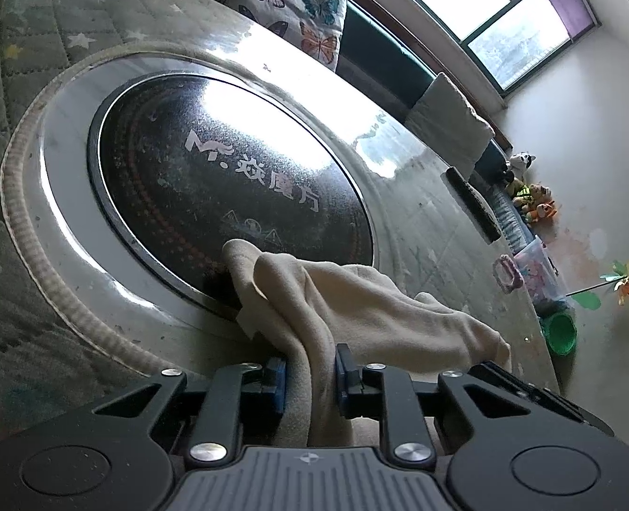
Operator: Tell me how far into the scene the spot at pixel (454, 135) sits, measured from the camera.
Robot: Around 188 centimetres
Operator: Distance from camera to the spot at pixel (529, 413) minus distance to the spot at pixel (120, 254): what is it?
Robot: Around -8 centimetres
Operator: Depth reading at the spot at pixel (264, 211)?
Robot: Around 23 centimetres
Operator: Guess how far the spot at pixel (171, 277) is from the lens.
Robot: Around 16 centimetres
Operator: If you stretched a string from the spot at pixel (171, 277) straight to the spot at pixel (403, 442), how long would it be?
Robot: Around 13 centimetres
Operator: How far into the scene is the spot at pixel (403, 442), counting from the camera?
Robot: Around 6 centimetres
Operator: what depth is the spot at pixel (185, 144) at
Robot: Around 21 centimetres
